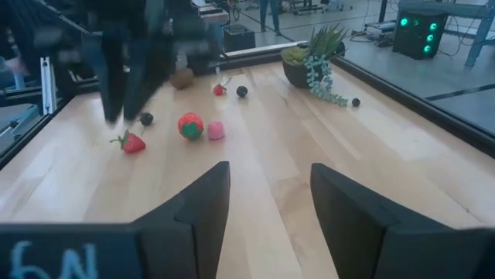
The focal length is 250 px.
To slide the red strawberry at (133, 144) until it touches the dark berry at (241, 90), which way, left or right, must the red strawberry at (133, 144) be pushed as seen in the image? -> right
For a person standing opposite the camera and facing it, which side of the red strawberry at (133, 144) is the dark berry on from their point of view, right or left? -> left
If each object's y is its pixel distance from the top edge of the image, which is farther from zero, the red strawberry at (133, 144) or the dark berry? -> the red strawberry
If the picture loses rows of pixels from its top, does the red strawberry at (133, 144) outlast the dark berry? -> yes
